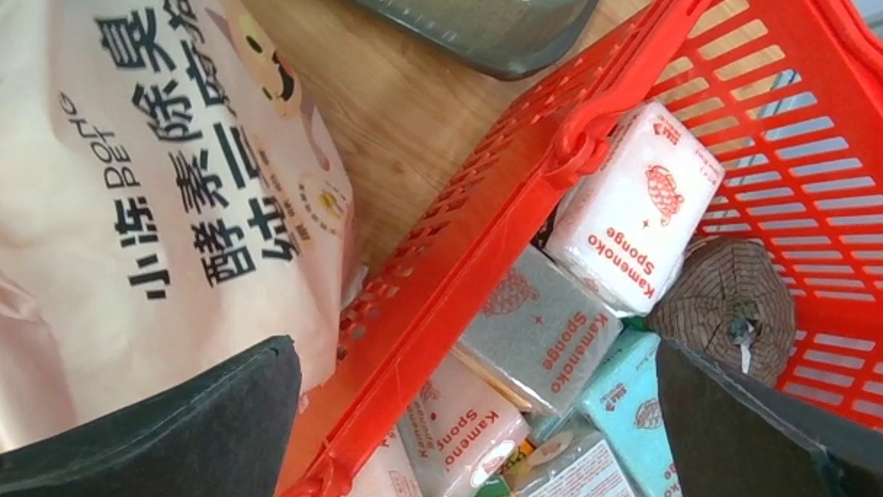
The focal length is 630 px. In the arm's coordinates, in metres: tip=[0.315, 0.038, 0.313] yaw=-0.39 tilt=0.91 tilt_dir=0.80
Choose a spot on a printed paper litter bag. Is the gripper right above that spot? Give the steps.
Printed paper litter bag: pixel (114, 188)
Going straight down, the gripper lands at: (338, 303)
Gap right in the picture ≈ -0.078 m
Gap up in the picture ≈ 0.043 m
Picture right, in the arm's axes = (cos(yaw), sin(yaw)) = (cos(-0.39), sin(-0.39)) = (0.925, -0.380)
Picture up, in the arm's axes = (-sin(yaw), cos(yaw)) = (0.380, 0.925)
Move = gap right · picture right + gap up · picture up = -0.078 · (0.925, -0.380) + 0.043 · (0.380, 0.925) = (-0.056, 0.069) m
New position = tip + move = (0.315, 0.038) + (-0.056, 0.069) = (0.259, 0.107) m
Distance to move = √((-0.056)² + 0.069²) = 0.089 m
Lined up (within 0.02 m)? 0.089 ≥ 0.02, so no
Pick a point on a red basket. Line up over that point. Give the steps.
Red basket: pixel (751, 47)
Going straight down, the gripper lands at: (338, 303)
Gap right in the picture ≈ 0.202 m
Gap up in the picture ≈ 0.124 m
Picture right, in the arm's axes = (cos(yaw), sin(yaw)) = (cos(-0.39), sin(-0.39)) = (0.925, -0.380)
Picture up, in the arm's axes = (-sin(yaw), cos(yaw)) = (0.380, 0.925)
Move = gap right · picture right + gap up · picture up = 0.202 · (0.925, -0.380) + 0.124 · (0.380, 0.925) = (0.234, 0.038) m
New position = tip + move = (0.315, 0.038) + (0.234, 0.038) = (0.549, 0.076) m
Distance to move = √(0.234² + 0.038²) = 0.237 m
Lined up before moving (within 0.02 m)? 0.237 ≥ 0.02, so no
